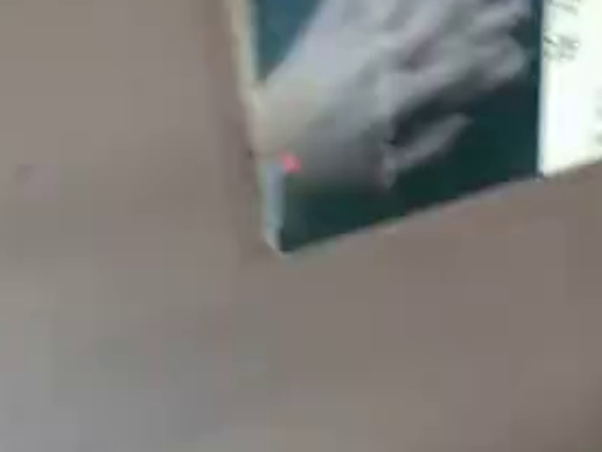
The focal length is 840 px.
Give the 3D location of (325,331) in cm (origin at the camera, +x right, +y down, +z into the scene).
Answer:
(1.4, 6.3, 48.9)

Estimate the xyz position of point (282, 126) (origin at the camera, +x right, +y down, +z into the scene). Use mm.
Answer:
(-9, -46, 406)

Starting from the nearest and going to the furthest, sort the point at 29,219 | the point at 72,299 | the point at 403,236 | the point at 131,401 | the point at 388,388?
the point at 29,219
the point at 72,299
the point at 131,401
the point at 403,236
the point at 388,388

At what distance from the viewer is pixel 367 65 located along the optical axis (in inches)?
16.23

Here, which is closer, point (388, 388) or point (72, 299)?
point (72, 299)

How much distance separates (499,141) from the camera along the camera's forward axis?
0.46 metres

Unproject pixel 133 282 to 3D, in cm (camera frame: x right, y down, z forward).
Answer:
(-8.4, 2.9, 42.0)

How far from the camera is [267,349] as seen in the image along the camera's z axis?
0.48 meters

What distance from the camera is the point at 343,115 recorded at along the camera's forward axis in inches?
16.42

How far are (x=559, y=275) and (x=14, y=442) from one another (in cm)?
35.4

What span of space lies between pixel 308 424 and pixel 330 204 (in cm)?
15.7

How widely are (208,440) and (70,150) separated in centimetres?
19.9

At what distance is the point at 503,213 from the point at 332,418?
0.16 metres

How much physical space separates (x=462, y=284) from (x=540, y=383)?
0.13m

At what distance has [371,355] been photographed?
51.2cm

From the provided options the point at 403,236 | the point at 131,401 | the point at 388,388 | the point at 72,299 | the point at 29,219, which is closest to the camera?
the point at 29,219

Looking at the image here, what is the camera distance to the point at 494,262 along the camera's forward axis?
52.4 cm

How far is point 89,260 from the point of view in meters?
0.40

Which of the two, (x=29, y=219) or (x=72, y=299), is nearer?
(x=29, y=219)

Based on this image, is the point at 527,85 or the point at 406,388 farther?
the point at 406,388

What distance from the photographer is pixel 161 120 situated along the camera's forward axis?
39.2 cm

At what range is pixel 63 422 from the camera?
1.428 ft

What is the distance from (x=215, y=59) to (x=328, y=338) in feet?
0.59
